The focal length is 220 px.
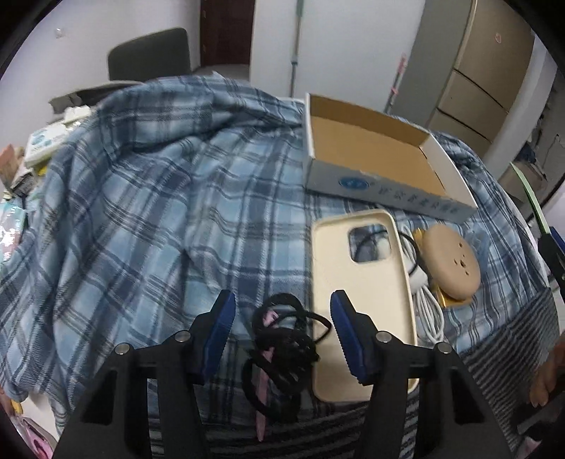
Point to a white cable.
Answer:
(427, 311)

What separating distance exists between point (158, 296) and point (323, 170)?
174mm

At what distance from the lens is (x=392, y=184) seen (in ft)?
0.645

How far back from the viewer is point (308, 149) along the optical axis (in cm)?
19.3

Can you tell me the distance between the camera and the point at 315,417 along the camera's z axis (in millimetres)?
105

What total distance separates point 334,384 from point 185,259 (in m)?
0.138

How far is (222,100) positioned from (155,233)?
17.5 centimetres

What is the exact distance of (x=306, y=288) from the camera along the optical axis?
16.3 centimetres

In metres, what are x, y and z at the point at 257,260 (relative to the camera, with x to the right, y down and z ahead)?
(-0.020, 0.018, 0.174)

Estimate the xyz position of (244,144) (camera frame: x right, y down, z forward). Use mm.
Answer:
(-47, -118, 254)

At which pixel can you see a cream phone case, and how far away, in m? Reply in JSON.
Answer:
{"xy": [360, 293], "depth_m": 0.155}

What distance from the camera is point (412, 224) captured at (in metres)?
0.215

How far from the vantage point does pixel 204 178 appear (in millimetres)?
210

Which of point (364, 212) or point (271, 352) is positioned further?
point (364, 212)

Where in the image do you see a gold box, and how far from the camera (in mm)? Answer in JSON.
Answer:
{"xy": [450, 302], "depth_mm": 145}

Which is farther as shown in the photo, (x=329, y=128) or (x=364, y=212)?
(x=329, y=128)

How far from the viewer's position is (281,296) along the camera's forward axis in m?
0.139

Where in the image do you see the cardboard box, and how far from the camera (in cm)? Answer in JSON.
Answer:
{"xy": [371, 155], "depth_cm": 27.6}

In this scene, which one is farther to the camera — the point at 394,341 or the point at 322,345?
the point at 322,345

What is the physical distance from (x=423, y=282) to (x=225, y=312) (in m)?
0.154

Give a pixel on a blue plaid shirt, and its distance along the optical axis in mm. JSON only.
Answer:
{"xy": [159, 198], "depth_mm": 172}

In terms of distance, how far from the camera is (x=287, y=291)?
0.532 feet
